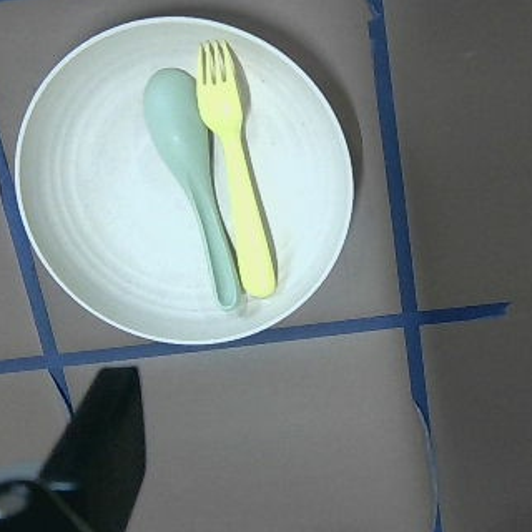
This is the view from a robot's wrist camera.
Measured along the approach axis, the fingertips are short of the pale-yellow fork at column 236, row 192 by 12in.
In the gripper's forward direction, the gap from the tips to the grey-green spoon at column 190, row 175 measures 12in.
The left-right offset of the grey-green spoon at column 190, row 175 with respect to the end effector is 4in left.
